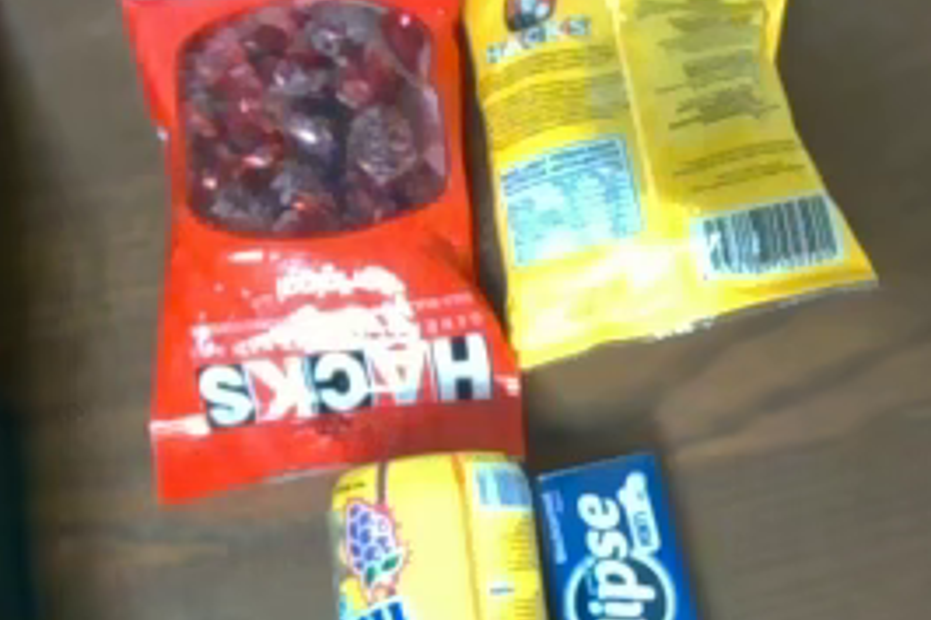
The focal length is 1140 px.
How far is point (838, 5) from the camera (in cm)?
38.3
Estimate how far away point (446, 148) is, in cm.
34.4
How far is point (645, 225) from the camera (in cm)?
33.2
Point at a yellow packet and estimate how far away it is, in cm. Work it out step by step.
Pixel: (666, 215)
Edges: (483, 112), (776, 59)
Span in the image = sqrt((776 - 483)**2 + (112 - 59)**2) = 298 px
Actual span ~ 9.0 cm
Depth = focal length * actual span / span in the image = 1140 * 9.0 / 298 = 34.4 cm
